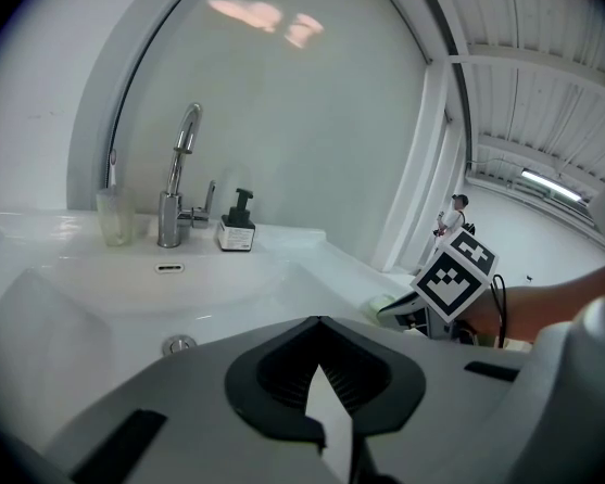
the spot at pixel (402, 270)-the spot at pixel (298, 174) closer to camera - the spot at pixel (298, 174)
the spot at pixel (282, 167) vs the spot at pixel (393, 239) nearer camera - the spot at pixel (282, 167)
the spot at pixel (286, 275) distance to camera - 0.447 meters
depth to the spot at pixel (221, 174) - 0.480 meters
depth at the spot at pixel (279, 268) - 0.440 meters
